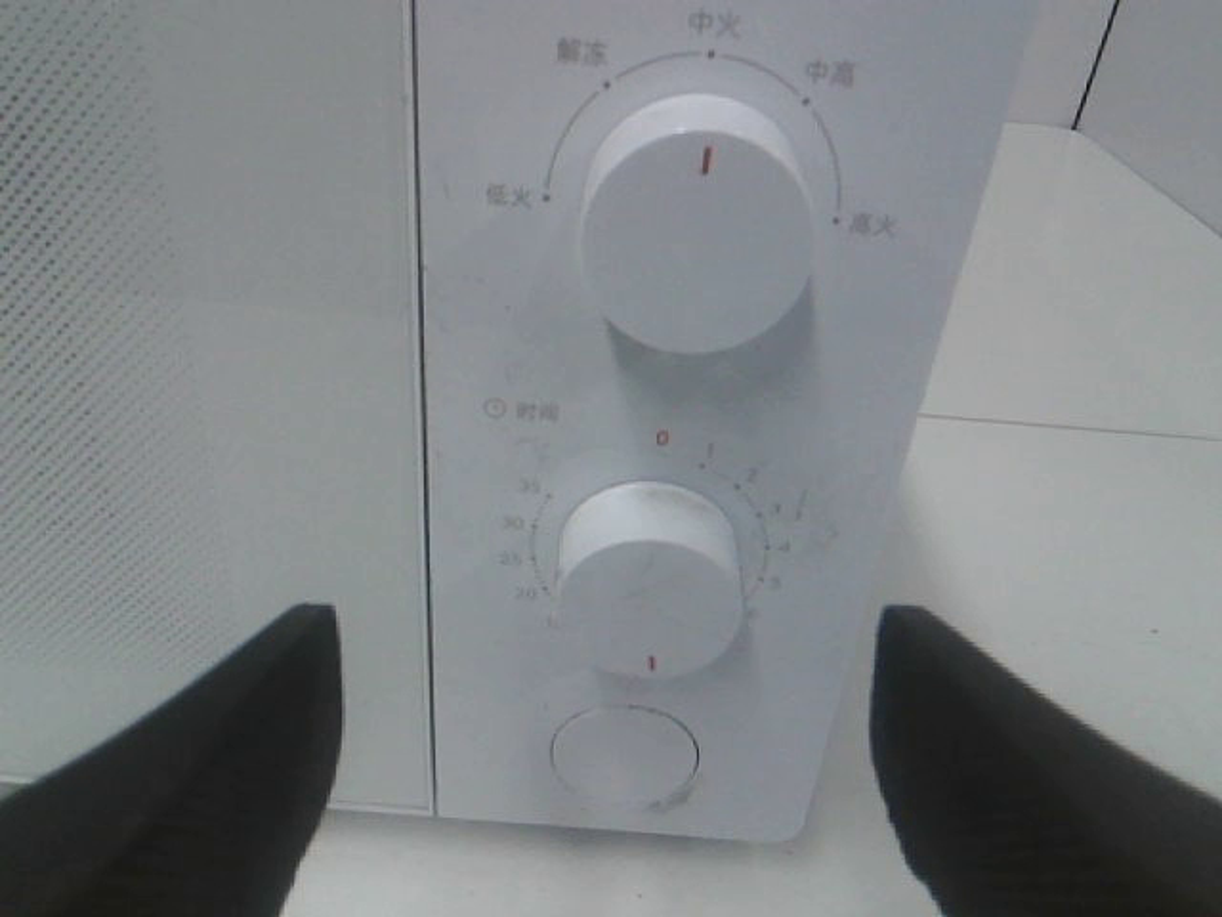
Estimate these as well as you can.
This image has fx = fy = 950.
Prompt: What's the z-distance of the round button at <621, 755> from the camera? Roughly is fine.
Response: 23 cm

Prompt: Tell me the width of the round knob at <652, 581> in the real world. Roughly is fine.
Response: 3 cm

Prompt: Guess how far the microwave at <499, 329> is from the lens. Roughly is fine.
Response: 17 cm

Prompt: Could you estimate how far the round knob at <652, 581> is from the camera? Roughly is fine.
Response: 18 cm

